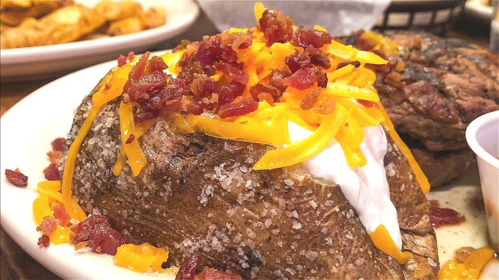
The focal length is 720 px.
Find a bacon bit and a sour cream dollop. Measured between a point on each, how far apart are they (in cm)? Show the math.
Bacon bit: pixel (98, 234), depth ~ 22.4 cm
Sour cream dollop: pixel (358, 179), depth ~ 21.8 cm
Gap across the image ~ 8.2 cm
Depth gap = 22.4 - 21.8 = 0.6 cm
Straight-line distance = sqrt(gap across the image**2 + depth gap**2) = sqrt(8.2**2 + 0.6**2) = 8.2 cm
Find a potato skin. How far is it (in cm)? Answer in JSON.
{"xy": [237, 208], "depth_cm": 21.5}
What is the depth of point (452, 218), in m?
0.271
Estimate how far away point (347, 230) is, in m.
0.215
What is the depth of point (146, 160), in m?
0.221
